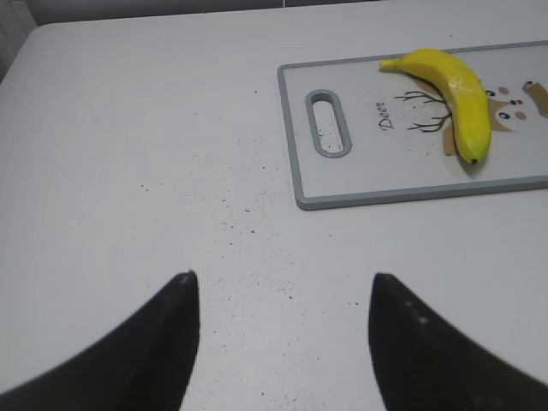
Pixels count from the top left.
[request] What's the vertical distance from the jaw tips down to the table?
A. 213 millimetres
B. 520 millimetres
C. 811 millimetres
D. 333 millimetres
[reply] A
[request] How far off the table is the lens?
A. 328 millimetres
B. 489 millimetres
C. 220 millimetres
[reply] A
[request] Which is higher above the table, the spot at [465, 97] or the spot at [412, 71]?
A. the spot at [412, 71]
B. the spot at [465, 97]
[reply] B
